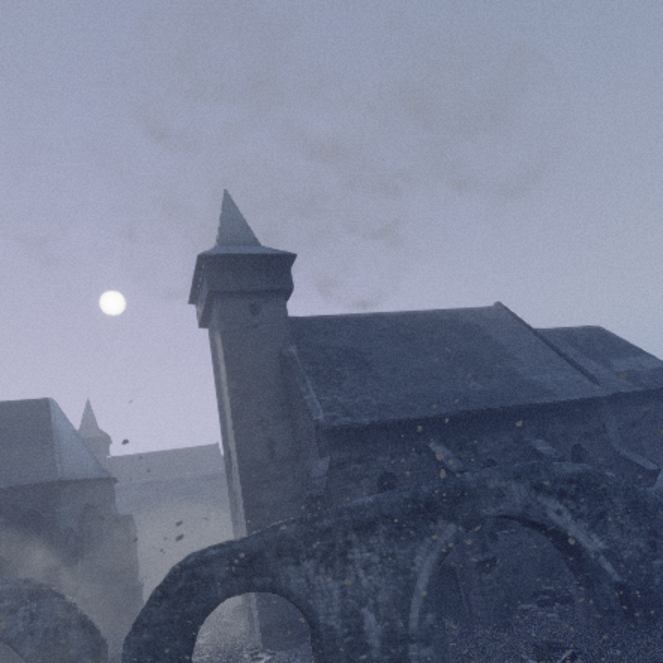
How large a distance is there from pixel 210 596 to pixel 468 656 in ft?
22.6

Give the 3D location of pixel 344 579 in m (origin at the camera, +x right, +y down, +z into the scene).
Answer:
(0.29, 6.11, 11.24)

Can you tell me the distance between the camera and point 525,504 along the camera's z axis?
1324 cm

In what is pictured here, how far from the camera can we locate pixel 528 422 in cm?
1984

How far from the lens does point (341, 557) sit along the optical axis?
11.4m

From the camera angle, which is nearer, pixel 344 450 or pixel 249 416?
pixel 344 450

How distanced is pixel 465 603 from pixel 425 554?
18.4 ft

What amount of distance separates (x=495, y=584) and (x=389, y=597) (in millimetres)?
5505

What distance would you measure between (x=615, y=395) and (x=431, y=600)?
15.2 metres

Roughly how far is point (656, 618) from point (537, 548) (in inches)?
211

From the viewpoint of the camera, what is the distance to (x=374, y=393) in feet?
61.4

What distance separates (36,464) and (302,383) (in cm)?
1333

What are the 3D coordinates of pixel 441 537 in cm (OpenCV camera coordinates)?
(283, 543, 1231)

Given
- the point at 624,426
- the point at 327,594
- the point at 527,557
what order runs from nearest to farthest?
the point at 327,594, the point at 527,557, the point at 624,426

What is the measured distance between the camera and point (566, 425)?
2040 cm

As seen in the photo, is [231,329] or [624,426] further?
[624,426]

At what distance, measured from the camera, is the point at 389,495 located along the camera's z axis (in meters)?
12.6

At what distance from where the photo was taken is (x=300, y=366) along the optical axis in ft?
62.9

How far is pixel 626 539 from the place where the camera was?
13678 millimetres

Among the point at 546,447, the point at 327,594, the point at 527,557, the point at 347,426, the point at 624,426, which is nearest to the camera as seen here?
the point at 327,594

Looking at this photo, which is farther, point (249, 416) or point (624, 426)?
point (624, 426)

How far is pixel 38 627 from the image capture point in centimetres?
1002

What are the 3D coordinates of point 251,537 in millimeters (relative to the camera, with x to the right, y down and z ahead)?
(-1979, 5085, 11144)
